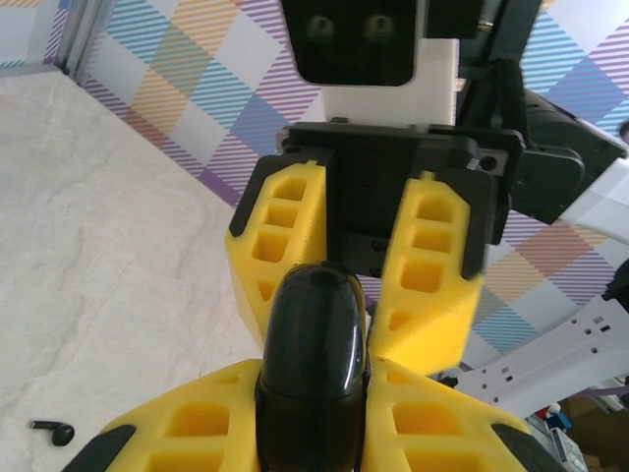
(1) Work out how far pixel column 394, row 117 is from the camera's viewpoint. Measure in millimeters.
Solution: 155 mm, roughly.
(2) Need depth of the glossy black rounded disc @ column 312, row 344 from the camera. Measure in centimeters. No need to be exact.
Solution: Around 7 cm.
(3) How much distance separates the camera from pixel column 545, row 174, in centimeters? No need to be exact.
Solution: Approximately 20 cm.
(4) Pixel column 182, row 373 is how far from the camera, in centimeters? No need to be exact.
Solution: Roughly 42 cm.
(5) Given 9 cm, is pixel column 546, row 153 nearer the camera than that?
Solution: No
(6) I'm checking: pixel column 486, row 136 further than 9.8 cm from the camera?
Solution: Yes
